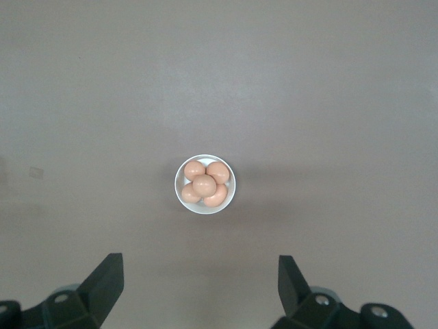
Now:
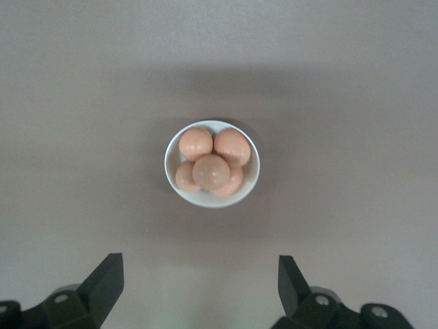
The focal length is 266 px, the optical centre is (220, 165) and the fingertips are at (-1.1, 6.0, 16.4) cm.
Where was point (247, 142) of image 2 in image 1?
[227, 168]
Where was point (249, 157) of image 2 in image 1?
[228, 177]
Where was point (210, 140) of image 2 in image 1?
[203, 168]
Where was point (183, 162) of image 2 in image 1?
[187, 184]
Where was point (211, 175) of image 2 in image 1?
[204, 185]
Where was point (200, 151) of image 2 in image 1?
[197, 173]
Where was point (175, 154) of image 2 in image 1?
[182, 178]
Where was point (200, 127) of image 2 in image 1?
[198, 160]
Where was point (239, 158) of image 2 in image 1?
[222, 177]
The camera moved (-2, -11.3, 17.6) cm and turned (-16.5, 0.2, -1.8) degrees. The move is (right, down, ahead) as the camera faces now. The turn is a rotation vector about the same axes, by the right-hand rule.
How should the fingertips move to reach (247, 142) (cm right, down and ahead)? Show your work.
In image 1: (227, 168)
Lens distortion: small
Without the rotation = (227, 168) rotated by (16.5, -0.2, 1.8) degrees = (227, 90)
Shift in y = 90 − 142 = -52 px
Pixels from centre = 90 − 165 = -75 px
Depth = (focal length × move down − pixels from centre × move ahead) ÷ shift = (266 × (-11.3) − (-75) × 17.6) ÷ (-52) = (-3005.8 − (-1320)) ÷ (-52) = -1685.8 ÷ (-52) = 32.4 cm
Right of the camera = (x − centre x) × depth ÷ focal length = (247 − 220) × 32.4 ÷ 266 = 3.3 cm
Down from the camera = (y − centre y) × depth ÷ focal length = (142 − 165) × 32.4 ÷ 266 = -2.8 cm
From the fingertips = (right, down, depth) − fingertips = (3.3, -2.8, 32.4) − (-1.1, 6.0, 16.4) = (4.4, -8.8, 16.0) cm
Would closing now pinch that exact spot? no
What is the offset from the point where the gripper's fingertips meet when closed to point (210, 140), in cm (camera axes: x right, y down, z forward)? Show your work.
In image 1: (203, 168)
Lens distortion: small
Without the rotation = (203, 168) rotated by (16.5, -0.2, 1.8) degrees = (203, 89)
Shift in y = 89 − 140 = -51 px
Pixels from centre = 89 − 165 = -76 px
Depth = (focal length × move down − pixels from centre × move ahead) ÷ shift = (266 × (-11.3) − (-76) × 17.6) ÷ (-51) = (-3005.8 − (-1337.6)) ÷ (-51) = -1668.2 ÷ (-51) = 32.7 cm
Right of the camera = (x − centre x) × depth ÷ focal length = (210 − 220) × 32.7 ÷ 266 = -1.2 cm
Down from the camera = (y − centre y) × depth ÷ focal length = (140 − 165) × 32.7 ÷ 266 = -3.1 cm
From the fingertips = (right, down, depth) − fingertips = (-1.2, -3.1, 32.7) − (-1.1, 6.0, 16.4) = (-0.1, -9.1, 16.3) cm
Would closing now pinch that exact spot? no
